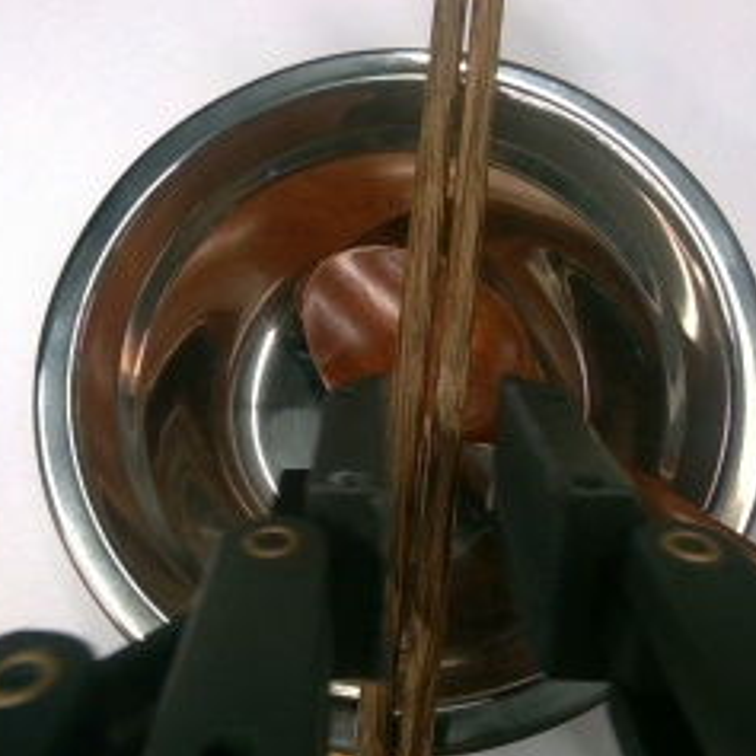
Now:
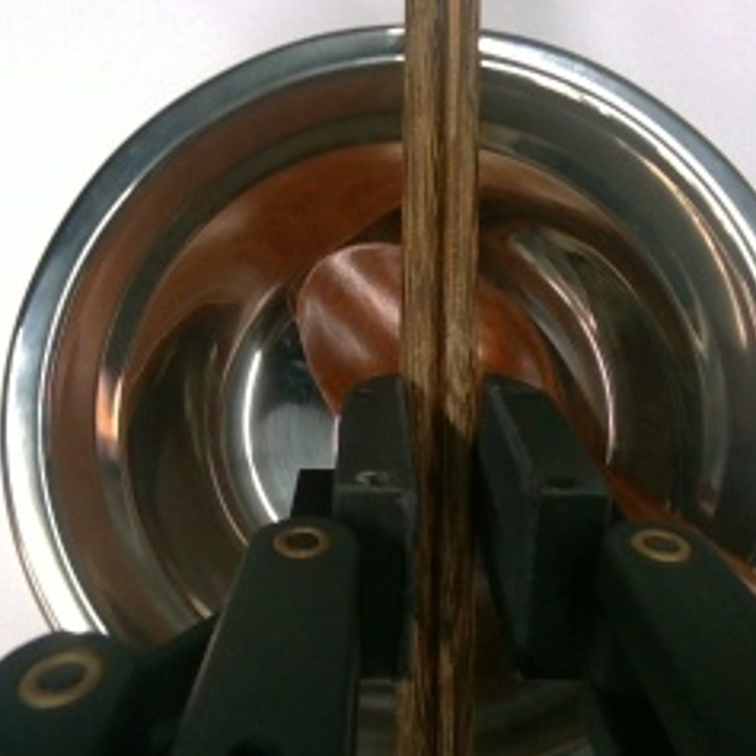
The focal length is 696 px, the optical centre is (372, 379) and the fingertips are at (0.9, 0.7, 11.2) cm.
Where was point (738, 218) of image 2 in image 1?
[707, 238]
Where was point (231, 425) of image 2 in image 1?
[239, 408]
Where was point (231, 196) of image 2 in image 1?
[244, 197]
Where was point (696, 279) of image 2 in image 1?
[668, 289]
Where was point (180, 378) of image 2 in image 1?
[192, 363]
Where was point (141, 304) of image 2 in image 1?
[159, 295]
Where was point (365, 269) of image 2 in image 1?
[366, 269]
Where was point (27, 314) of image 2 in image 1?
[58, 295]
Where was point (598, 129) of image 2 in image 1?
[593, 154]
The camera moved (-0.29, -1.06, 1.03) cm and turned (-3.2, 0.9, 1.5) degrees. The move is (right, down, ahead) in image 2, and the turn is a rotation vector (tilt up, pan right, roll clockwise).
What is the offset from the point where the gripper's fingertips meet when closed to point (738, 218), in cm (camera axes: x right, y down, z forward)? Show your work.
Same point in image 1: (707, 238)
Lens distortion: small
With the camera's turn undone = (707, 238) rotated by (3.2, -0.9, -1.5) degrees = (694, 190)
Parallax in x = 694 − 738 = -44 px
Pixels from centre = 694 − 372 = 322 px
Depth = (focal length × move right − pixels from centre × move ahead) / parallax = (696 × (-0.29) − 322 × 1.03) / (-44) = (-201.84 − 331.66) / (-44) = -533.5 / (-44) = 12.1 cm
Right of the camera = (x − centre x) × depth / focal length = (738 − 372) × 12.1 / 696 = 6.4 cm
Down from the camera = (y − centre y) × depth / focal length = (218 − 379) × 12.1 / 696 = -2.8 cm
From the fingertips = (right, down, depth) − fingertips = (6.4, -2.8, 12.1) − (0.9, 0.7, 11.2) = (5.5, -3.5, 0.9) cm
Between the fingers? no
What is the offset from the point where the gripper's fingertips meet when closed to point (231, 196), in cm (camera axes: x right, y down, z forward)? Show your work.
Same point in image 1: (244, 197)
Lens distortion: small
With the camera's turn undone = (244, 197) rotated by (3.2, -0.9, -1.5) degrees = (225, 158)
Parallax in y = 158 − 196 = -38 px
Pixels from centre = 158 − 379 = -221 px
Depth = (focal length × move down − pixels from centre × move ahead) / parallax = (696 × (-1.06) − (-221) × 1.03) / (-38) = (-737.76 − (-227.63)) / (-38) = -510.13 / (-38) = 13.4 cm
Right of the camera = (x − centre x) × depth / focal length = (231 − 372) × 13.4 / 696 = -2.7 cm
Down from the camera = (y − centre y) × depth / focal length = (196 − 379) × 13.4 / 696 = -3.5 cm
From the fingertips = (right, down, depth) − fingertips = (-2.7, -3.5, 13.4) − (0.9, 0.7, 11.2) = (-3.6, -4.2, 2.2) cm
Between the fingers? no
